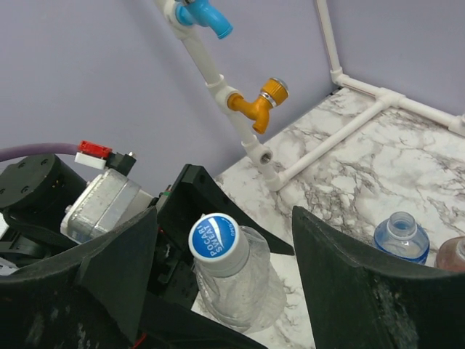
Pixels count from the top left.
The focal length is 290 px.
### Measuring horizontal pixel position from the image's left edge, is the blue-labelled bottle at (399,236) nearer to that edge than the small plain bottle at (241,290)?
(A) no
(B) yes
A

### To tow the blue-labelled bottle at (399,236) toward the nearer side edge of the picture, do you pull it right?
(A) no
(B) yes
B

